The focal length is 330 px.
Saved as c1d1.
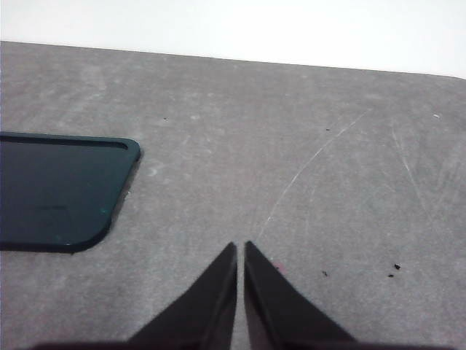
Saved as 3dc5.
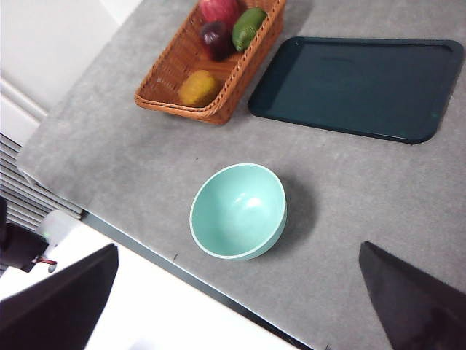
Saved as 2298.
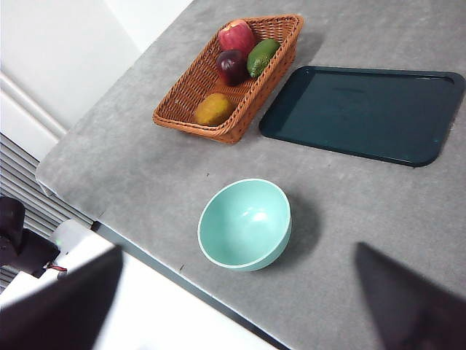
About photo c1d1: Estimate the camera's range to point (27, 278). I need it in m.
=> 0.233 m
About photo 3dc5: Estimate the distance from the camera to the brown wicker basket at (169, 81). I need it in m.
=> 0.606 m
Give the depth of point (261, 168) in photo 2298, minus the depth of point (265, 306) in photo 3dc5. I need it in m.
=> 0.140 m
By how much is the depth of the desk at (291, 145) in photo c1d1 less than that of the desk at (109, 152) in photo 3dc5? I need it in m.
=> 0.203 m
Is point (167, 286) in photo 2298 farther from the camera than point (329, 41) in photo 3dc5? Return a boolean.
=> False
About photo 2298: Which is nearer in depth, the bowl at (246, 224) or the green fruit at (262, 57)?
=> The bowl
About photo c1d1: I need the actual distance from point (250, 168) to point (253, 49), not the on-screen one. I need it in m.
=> 0.401 m
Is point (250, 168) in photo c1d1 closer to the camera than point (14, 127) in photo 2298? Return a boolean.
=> True
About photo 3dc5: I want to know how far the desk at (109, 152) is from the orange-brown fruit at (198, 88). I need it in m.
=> 0.225 m
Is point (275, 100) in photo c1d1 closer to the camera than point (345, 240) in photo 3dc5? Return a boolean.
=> False
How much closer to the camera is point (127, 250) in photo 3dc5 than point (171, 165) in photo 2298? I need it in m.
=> 0.110 m
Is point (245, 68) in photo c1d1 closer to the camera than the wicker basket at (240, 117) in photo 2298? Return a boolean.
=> False
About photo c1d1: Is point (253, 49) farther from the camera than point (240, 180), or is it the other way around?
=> Point (253, 49)
